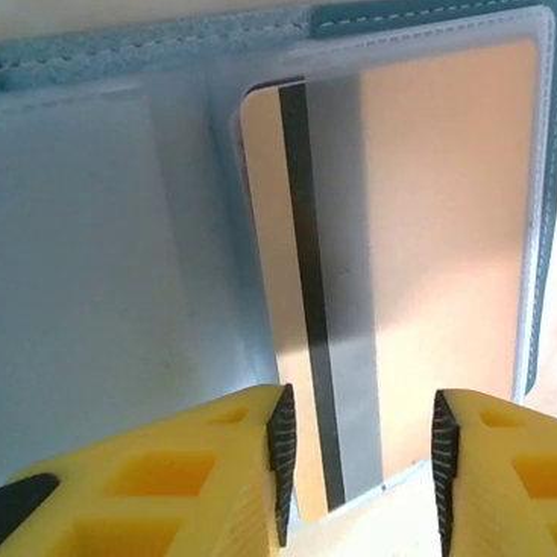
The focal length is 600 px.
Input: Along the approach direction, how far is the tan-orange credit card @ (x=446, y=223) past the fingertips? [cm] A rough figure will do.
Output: 2
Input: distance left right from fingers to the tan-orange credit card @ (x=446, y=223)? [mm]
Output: right by 14
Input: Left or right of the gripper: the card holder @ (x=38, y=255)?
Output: left
